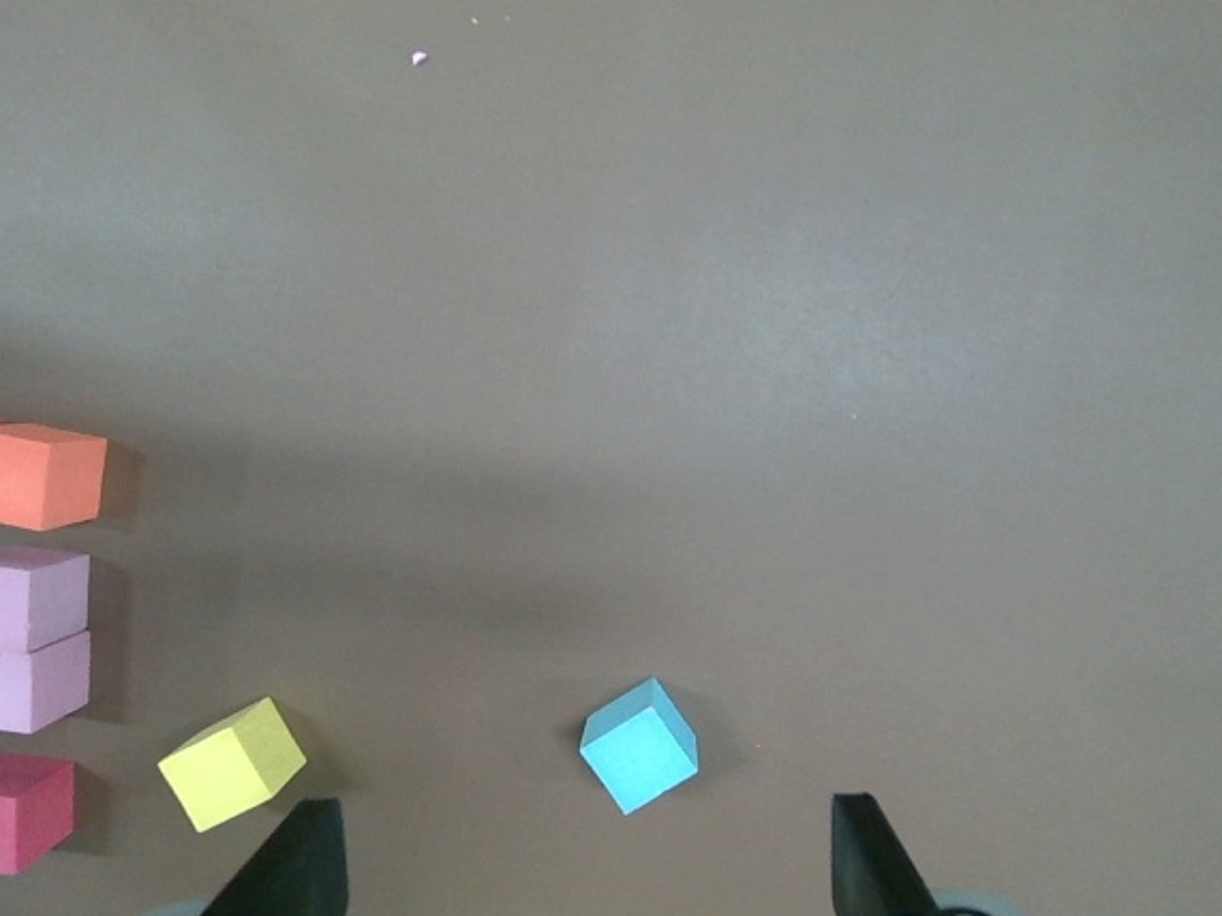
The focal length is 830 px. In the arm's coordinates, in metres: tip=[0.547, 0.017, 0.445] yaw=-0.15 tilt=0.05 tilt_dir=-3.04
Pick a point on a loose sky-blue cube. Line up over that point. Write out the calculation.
Loose sky-blue cube: pixel (640, 743)
Where the gripper would land: (655, 504)
Offset right in the image ≈ -0.010 m
Offset up in the image ≈ -0.159 m
Image right, in the arm's axes = (cos(yaw), sin(yaw)) = (cos(-0.15), sin(-0.15)) = (0.989, -0.149)
Image up, in the arm's axes = (-sin(yaw), cos(yaw)) = (0.149, 0.989)
Move = offset right * image right + offset up * image up = -0.010 * (0.989, -0.149) + (-0.159) * (0.149, 0.989) = (-0.034, -0.156) m
Goal = tip + move = (0.547, 0.017) + (-0.034, -0.156) = (0.513, -0.139) m
Length of the move = sqrt((-0.034)^2 + (-0.156)^2) = 0.160 m
Already lined up (within 0.02 m)? 0.160 >= 0.02, so no
